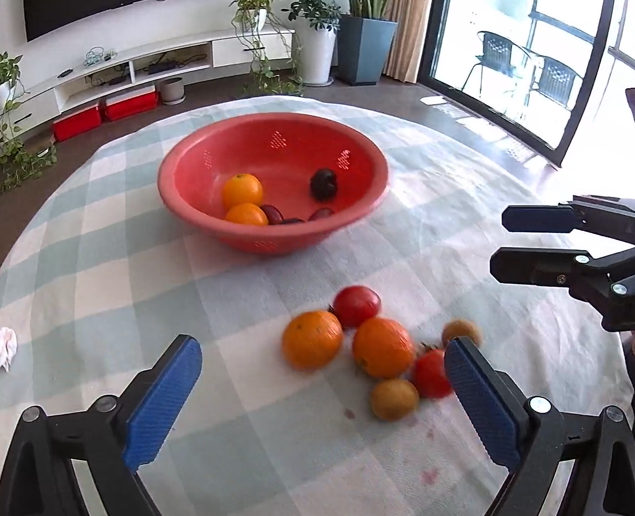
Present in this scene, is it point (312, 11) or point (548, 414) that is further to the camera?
point (312, 11)

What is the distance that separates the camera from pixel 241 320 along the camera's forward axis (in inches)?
8.16

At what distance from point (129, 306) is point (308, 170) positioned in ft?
0.73

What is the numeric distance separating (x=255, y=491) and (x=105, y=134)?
76.49 inches

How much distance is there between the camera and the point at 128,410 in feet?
0.21

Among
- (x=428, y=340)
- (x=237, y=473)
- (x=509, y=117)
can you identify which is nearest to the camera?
(x=237, y=473)

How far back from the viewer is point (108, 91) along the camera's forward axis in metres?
1.31

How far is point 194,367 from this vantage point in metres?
0.10

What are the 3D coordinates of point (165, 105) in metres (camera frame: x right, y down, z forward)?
(-0.986, -0.973, 1.634)

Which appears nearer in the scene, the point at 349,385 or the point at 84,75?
the point at 349,385

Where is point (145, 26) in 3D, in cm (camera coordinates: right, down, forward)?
(-111.6, -147.9, 132.3)

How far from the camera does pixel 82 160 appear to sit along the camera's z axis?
1.20m

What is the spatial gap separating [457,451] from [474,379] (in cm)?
11.4

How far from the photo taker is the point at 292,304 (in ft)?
0.72

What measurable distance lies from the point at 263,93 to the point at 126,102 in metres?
0.89

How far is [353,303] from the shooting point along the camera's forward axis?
7.60 inches

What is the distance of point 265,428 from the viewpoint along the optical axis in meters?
0.16

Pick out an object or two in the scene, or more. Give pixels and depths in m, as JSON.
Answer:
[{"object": "red bowl", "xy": [273, 183], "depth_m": 0.314}, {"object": "round table", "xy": [232, 432], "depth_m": 0.154}, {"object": "red tomato-like fruit", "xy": [357, 305], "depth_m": 0.193}]
